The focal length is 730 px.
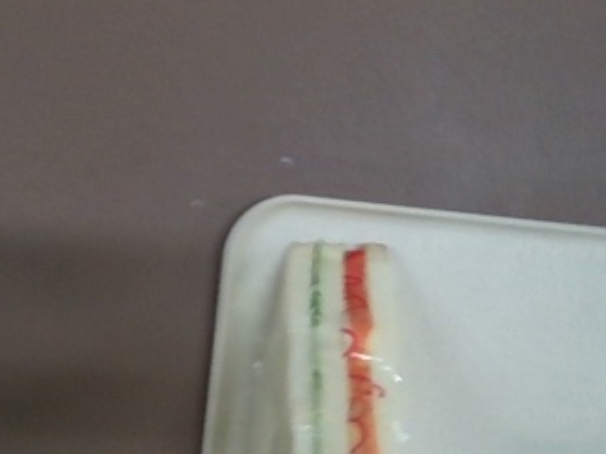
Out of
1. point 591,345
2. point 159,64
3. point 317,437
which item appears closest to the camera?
point 317,437

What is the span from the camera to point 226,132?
375 mm

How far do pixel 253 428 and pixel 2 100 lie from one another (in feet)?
0.704

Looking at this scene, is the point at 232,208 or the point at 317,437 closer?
the point at 317,437

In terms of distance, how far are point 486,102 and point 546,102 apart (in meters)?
0.030

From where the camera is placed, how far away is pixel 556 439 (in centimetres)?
39.6

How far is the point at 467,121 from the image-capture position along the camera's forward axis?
38.7 cm

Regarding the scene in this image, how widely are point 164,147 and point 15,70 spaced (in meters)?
0.086

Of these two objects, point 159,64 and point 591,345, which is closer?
point 159,64

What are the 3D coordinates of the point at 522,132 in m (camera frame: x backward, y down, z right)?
(-0.390, -0.046, 0.108)

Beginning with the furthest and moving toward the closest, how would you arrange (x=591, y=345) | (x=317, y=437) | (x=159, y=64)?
1. (x=591, y=345)
2. (x=159, y=64)
3. (x=317, y=437)

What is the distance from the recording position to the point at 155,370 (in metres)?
0.375

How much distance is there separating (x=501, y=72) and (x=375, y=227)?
9.8cm

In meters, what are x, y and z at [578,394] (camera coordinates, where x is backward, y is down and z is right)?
(-0.396, 0.087, 0.140)

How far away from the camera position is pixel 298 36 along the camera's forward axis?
0.377 m

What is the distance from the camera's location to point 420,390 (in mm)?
387

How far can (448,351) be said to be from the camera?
388 mm

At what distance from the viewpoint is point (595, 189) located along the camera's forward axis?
1.295 feet

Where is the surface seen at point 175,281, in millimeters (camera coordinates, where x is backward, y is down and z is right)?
(-375, 28, -66)

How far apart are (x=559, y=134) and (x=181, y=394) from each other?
0.233 meters

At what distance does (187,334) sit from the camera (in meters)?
0.376

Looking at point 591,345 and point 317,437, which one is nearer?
point 317,437

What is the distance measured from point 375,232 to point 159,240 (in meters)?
0.111
